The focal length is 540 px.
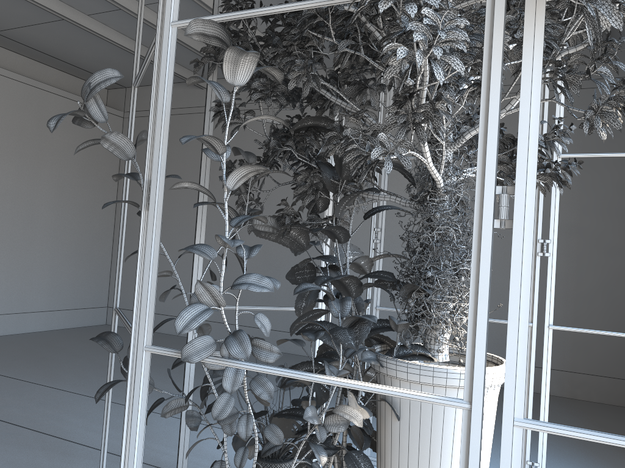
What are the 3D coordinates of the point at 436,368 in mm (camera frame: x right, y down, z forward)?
(477, 519, 2077)

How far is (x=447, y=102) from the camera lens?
1776 millimetres

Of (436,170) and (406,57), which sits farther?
(436,170)

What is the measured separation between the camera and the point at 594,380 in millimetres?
6375

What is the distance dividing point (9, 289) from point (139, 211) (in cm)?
702

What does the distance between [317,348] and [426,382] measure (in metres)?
1.27

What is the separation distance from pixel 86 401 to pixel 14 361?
2004 millimetres

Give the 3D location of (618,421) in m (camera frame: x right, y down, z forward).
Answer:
(3.15, 1.94, 5.57)

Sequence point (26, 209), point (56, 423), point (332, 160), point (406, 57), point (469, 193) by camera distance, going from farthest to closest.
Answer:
point (26, 209)
point (469, 193)
point (56, 423)
point (332, 160)
point (406, 57)

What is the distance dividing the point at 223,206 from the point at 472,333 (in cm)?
81

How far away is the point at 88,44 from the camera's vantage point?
25.8 ft

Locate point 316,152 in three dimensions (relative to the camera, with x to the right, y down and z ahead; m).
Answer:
(0.02, -0.43, 2.86)

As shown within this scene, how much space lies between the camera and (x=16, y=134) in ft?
26.3

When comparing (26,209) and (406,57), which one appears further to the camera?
(26,209)

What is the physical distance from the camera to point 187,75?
28.3ft

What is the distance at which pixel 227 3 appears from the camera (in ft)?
8.30

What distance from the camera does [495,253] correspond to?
273 inches

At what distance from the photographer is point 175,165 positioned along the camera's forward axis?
9.29 meters

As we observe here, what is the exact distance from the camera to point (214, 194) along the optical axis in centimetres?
890

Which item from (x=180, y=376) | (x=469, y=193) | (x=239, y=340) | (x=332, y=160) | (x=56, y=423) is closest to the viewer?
(x=239, y=340)

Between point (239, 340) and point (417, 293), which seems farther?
point (417, 293)

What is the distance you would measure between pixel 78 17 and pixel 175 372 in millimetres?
4530

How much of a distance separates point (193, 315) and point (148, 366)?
0.41 metres
